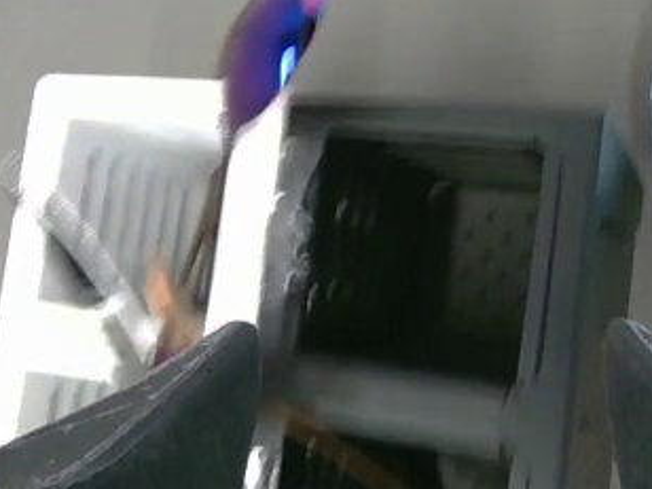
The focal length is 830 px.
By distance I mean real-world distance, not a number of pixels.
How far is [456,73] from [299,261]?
164 millimetres

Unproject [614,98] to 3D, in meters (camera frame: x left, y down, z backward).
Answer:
(-0.130, -0.066, -0.359)

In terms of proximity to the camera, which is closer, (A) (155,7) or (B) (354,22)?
(B) (354,22)

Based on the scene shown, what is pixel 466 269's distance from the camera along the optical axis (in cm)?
36.2

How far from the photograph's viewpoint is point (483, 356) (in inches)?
13.93

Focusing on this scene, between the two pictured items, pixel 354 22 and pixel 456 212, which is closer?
pixel 456 212

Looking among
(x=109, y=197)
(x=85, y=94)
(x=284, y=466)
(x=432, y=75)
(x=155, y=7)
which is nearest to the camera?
(x=284, y=466)

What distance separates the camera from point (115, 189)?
0.35 metres

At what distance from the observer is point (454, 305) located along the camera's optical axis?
36.2cm

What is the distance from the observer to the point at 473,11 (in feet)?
1.29

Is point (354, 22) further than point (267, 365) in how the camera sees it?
Yes

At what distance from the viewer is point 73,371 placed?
1.113 ft

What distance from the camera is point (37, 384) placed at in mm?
327

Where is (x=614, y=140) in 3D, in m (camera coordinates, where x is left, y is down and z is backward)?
(-0.094, -0.034, -0.260)

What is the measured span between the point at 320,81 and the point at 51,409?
0.657 ft

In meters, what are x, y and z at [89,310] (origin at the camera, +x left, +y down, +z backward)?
(0.082, 0.023, -0.310)

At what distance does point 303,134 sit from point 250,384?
0.15 meters

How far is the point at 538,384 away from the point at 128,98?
18.2 cm

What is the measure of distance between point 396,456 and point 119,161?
161 millimetres

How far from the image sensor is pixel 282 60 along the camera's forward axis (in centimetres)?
23.9

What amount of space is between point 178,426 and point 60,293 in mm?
237

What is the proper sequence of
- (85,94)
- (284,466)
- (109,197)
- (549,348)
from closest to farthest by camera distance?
1. (549,348)
2. (284,466)
3. (85,94)
4. (109,197)

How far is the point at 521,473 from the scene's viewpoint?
0.771 feet
